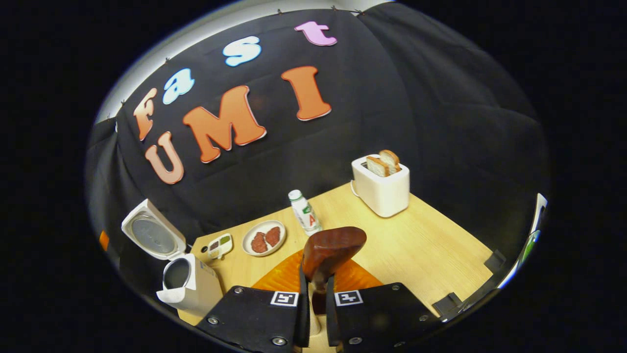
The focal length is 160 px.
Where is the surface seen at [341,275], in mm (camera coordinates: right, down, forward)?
(19, 76, 91)

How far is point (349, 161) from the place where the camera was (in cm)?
80.3

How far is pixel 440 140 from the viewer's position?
62.3cm

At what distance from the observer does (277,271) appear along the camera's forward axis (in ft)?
0.309

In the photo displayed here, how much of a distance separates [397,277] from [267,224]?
554 millimetres

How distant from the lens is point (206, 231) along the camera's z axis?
83.3cm

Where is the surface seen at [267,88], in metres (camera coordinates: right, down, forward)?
(-0.208, -0.471, 0.572)

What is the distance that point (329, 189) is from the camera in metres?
0.842

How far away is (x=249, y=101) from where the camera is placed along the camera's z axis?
57.7 cm

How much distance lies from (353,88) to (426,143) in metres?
0.543

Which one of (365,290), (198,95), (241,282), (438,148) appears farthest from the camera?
(438,148)

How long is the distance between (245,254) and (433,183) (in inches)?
43.43

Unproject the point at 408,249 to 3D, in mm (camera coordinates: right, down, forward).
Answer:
(250, 207, 325)

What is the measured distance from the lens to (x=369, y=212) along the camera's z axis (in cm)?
52.5

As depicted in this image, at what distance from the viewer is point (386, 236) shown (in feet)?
1.310

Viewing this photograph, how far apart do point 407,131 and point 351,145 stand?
1.297ft

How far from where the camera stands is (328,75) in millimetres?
600

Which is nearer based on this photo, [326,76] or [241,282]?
[241,282]

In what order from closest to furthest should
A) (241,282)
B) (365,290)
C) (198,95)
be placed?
1. (365,290)
2. (241,282)
3. (198,95)

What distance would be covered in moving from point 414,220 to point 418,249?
12.3cm

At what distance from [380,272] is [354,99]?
2.652ft

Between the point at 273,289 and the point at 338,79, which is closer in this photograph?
the point at 273,289
